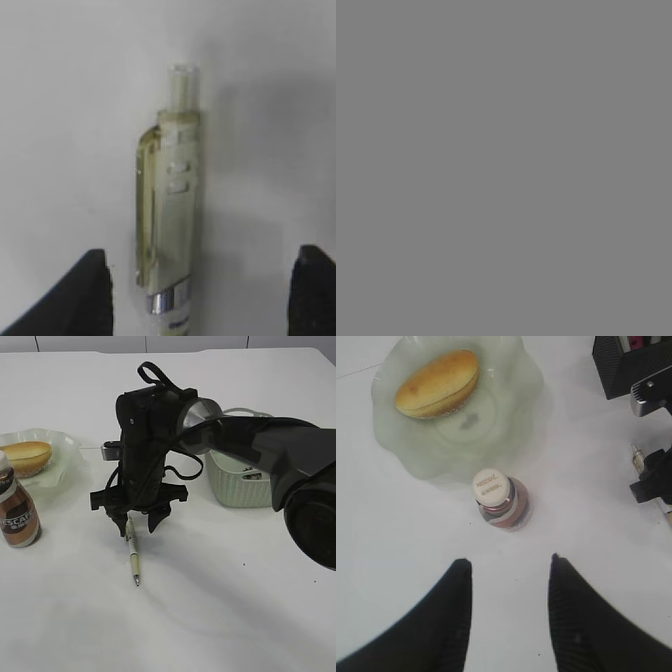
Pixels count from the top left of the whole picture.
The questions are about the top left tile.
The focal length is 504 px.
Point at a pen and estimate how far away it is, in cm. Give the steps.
Pixel: (168, 267)
Edges: (135, 243), (193, 243)
Size in the image = 193 - 135 = 58 px
True size ≈ 1.5 cm
Distance = focal length * true size / size in the image = 504 * 1.5 / 58 = 13.0 cm
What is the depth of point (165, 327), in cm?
13.5
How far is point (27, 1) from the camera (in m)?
0.126
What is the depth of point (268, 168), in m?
0.129
